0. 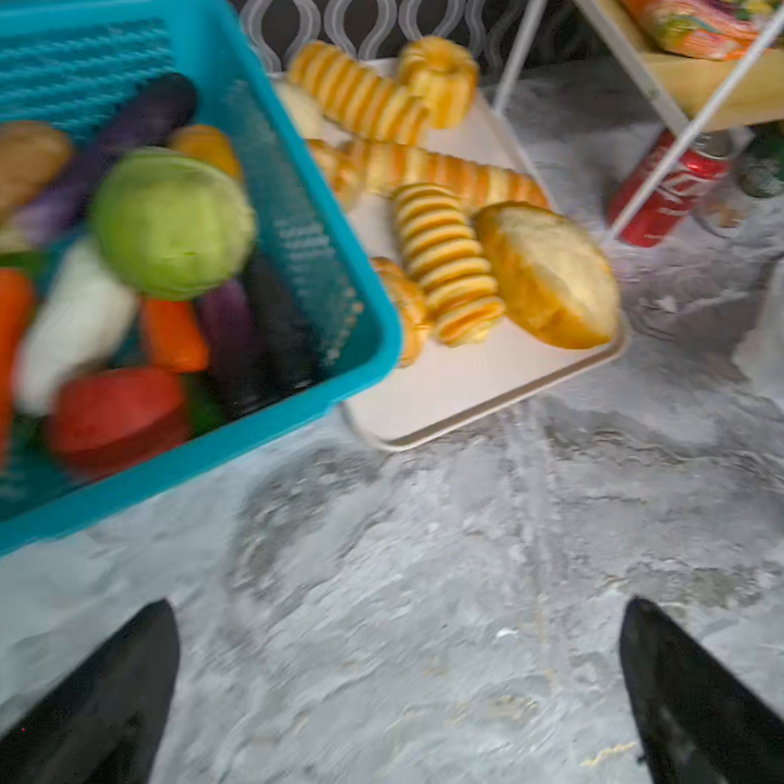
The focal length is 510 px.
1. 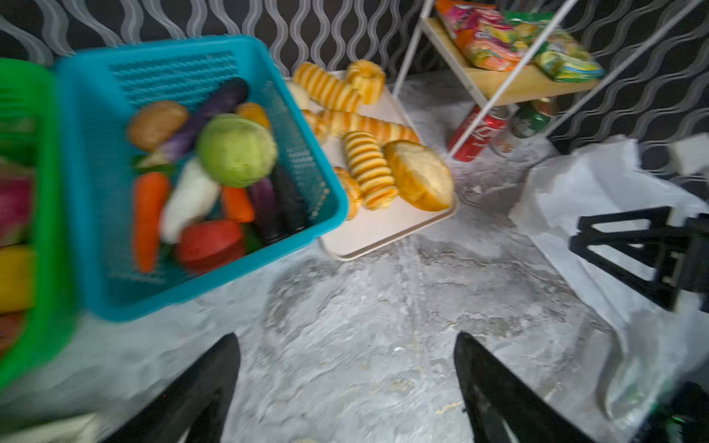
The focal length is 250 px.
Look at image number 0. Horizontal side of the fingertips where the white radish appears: left
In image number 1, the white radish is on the left.
